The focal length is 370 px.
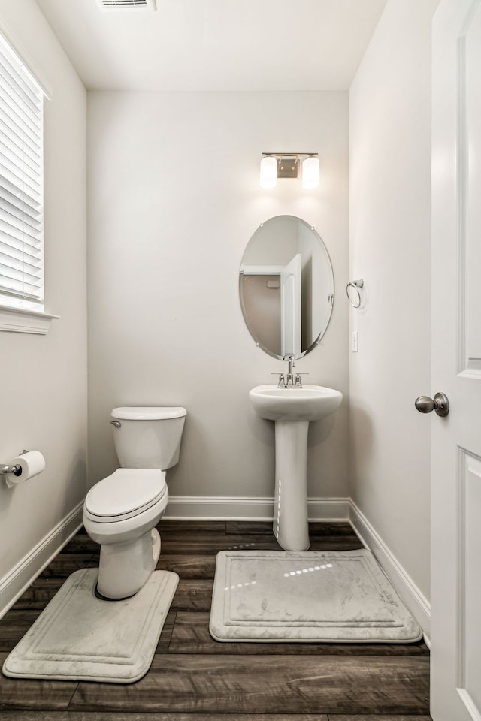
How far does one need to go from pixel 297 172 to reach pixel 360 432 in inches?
59.7

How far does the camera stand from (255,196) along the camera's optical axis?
7.06 feet

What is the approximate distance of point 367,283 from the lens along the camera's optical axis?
6.14 feet

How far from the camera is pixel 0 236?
145 cm

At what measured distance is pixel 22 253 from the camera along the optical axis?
157 centimetres

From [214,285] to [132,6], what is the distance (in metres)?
1.28

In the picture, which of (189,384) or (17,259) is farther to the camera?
(189,384)

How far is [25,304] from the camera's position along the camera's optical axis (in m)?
1.60

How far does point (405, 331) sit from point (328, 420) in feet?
2.93

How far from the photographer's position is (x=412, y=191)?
1373 millimetres

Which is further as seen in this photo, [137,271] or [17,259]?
[137,271]

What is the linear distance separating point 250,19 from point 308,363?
1.70 meters

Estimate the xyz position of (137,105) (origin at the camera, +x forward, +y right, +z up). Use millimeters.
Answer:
(2146, -605, 1495)

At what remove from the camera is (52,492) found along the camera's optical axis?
1.80 meters

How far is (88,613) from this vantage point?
1.39 m

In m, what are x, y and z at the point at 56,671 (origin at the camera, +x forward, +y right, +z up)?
(1.15, -0.58, -0.98)

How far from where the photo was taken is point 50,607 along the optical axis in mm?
1429

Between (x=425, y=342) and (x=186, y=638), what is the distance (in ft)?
4.40

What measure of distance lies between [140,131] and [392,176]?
1.48m

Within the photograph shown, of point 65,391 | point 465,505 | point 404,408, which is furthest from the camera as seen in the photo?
point 65,391

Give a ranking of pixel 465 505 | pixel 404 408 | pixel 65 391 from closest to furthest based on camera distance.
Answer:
1. pixel 465 505
2. pixel 404 408
3. pixel 65 391

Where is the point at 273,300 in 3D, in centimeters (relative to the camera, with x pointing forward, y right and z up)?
(217, 19, 35)

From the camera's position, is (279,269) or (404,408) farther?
(279,269)
